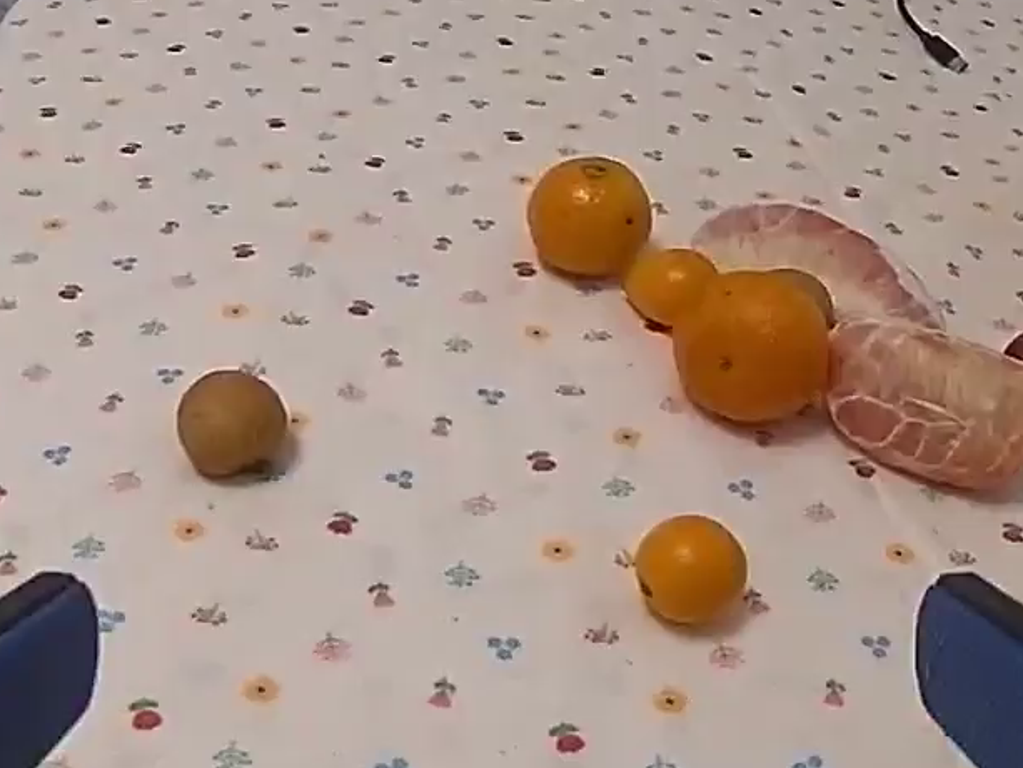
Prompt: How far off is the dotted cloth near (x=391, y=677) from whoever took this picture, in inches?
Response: I'd say 10.4 in.

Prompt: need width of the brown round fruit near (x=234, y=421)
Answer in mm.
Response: Close to 28 mm.

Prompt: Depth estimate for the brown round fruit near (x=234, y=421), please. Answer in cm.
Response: 29.8 cm from the camera.

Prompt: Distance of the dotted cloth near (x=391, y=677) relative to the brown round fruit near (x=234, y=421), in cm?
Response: They're about 7.6 cm apart.

